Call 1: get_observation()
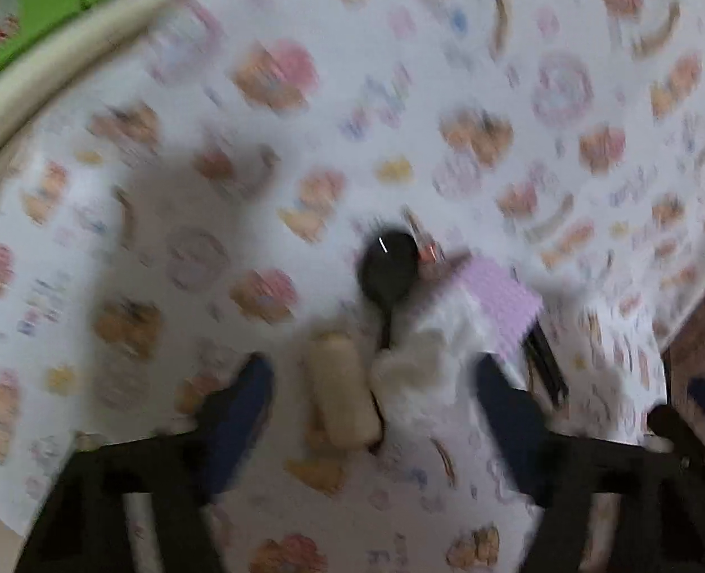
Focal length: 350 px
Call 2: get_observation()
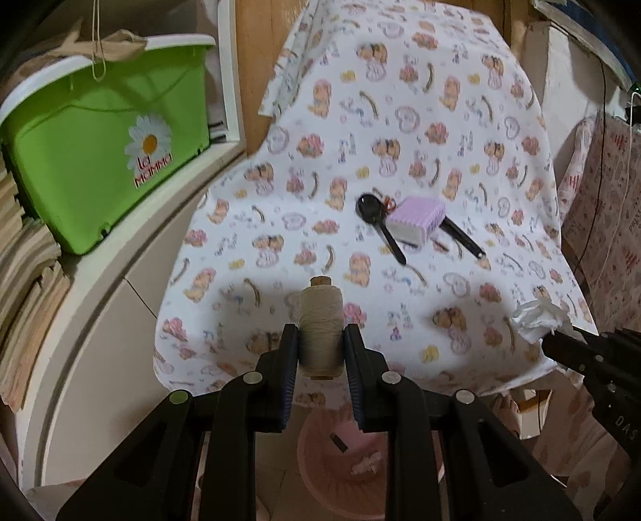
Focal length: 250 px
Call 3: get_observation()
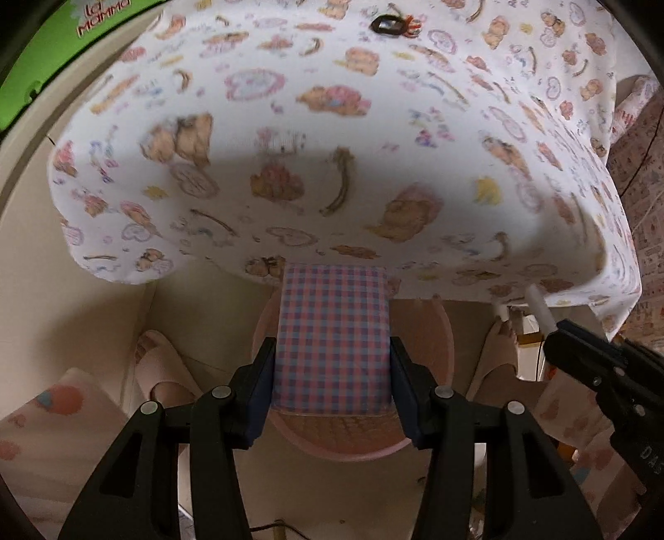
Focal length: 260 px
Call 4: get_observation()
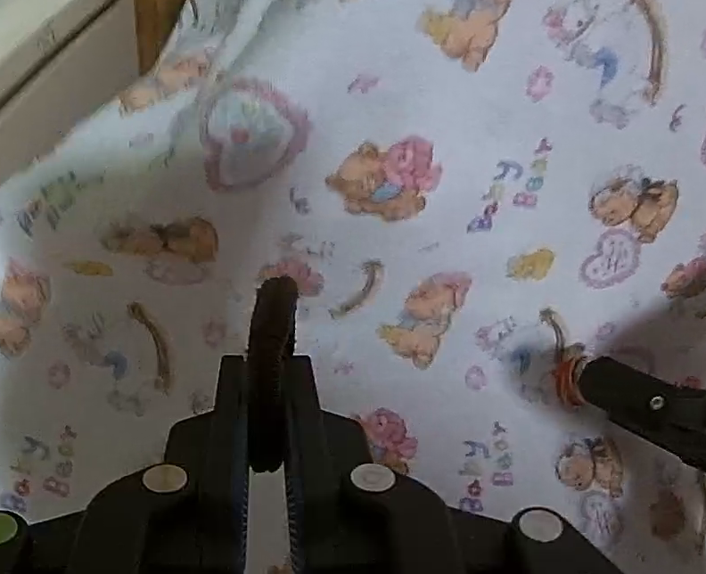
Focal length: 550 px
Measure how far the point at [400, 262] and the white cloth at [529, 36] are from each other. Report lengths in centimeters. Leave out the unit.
9
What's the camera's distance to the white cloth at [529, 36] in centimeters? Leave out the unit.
13
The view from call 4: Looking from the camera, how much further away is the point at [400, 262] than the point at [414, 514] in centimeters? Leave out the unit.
11
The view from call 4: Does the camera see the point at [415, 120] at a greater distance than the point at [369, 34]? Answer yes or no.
Yes
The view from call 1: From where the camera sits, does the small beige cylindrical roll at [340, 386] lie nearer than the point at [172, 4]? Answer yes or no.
No
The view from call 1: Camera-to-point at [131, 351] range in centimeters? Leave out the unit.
13
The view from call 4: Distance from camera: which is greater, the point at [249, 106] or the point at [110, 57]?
point at [110, 57]
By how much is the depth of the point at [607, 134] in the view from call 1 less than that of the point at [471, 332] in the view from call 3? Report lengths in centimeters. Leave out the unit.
39
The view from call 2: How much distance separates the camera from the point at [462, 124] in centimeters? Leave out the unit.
24
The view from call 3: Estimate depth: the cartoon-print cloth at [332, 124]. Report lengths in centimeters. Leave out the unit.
9
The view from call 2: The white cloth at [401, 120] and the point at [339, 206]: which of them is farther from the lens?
point at [339, 206]
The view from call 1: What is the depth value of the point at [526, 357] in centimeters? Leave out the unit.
21
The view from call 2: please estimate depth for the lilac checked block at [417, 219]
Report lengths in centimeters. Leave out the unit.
26
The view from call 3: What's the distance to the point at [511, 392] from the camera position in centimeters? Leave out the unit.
37
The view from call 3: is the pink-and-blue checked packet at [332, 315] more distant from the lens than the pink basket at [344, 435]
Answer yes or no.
No
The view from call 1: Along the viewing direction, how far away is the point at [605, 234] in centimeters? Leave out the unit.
19
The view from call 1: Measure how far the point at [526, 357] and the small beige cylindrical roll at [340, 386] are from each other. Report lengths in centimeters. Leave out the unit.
14
